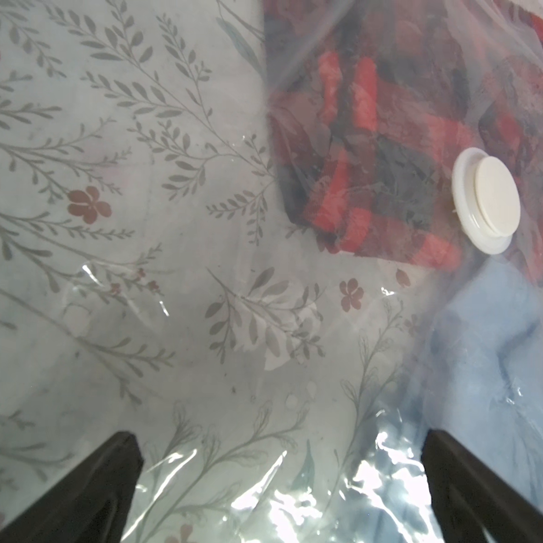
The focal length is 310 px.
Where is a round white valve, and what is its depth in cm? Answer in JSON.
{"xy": [483, 182], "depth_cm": 17.1}
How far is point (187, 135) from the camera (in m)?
0.139
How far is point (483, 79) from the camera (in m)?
0.230
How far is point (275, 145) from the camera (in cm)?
15.5
